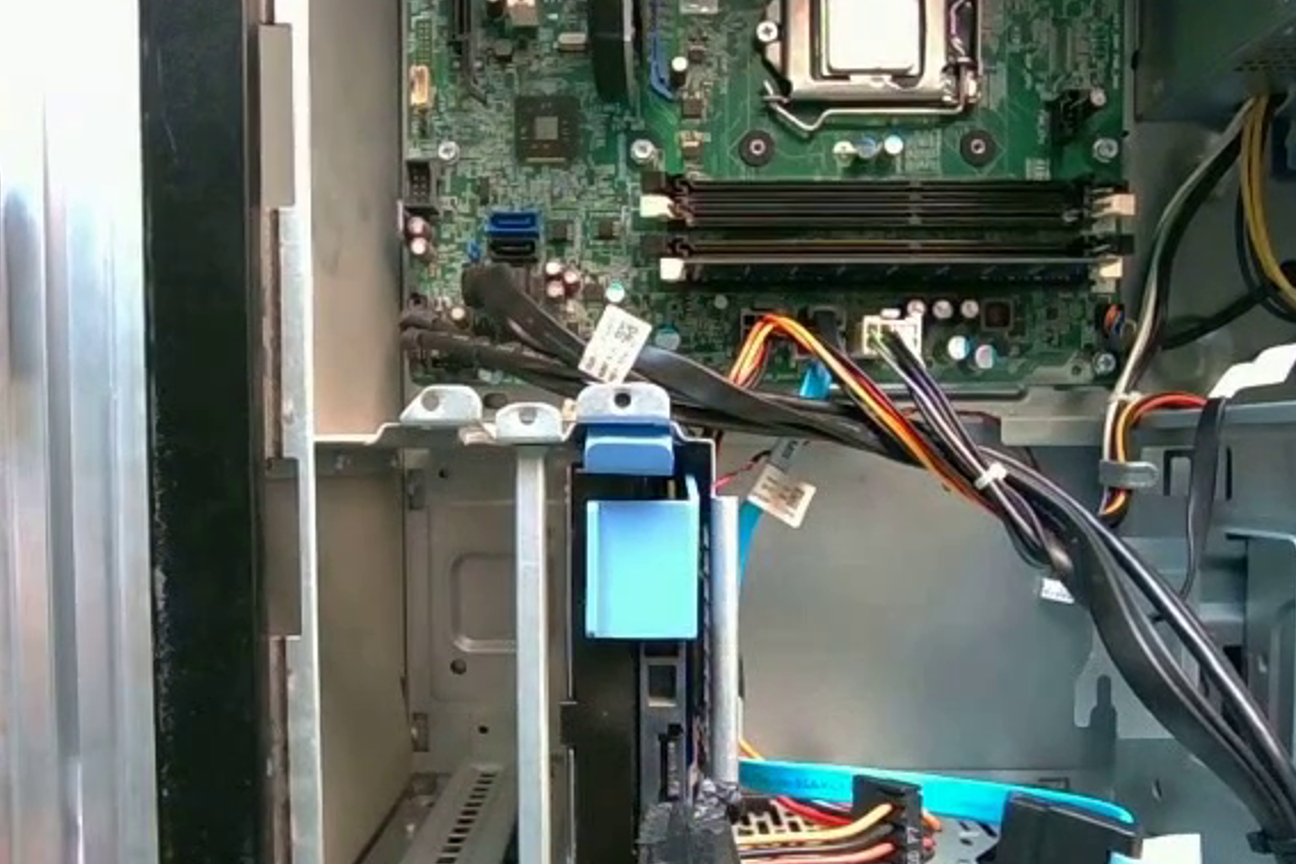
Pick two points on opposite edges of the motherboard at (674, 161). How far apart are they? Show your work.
Real span: about 24.2 cm
Endpoints: (408, 161), (1123, 161)
Span in the image = 1123 - 408 = 715 px
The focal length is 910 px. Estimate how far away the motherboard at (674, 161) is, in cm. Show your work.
Distance = focal length * real span / span in the image = 910 * 24.2 / 715 = 30.8 cm
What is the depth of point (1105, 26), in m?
0.305
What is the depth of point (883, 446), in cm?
26.0
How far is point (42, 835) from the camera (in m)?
0.338
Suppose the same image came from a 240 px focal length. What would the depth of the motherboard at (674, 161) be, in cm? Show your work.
Distance = focal length * real span / span in the image = 240 * 24.2 / 715 = 8.1 cm
